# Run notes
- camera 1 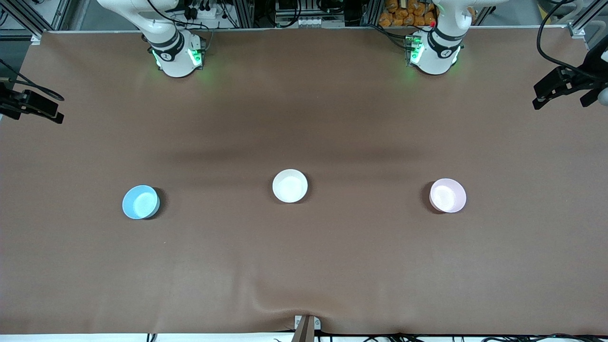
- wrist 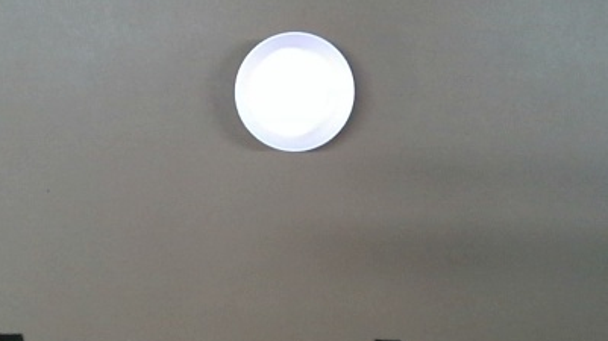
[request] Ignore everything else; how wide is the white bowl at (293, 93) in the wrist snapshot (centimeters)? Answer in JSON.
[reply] {"value_cm": 12.6}
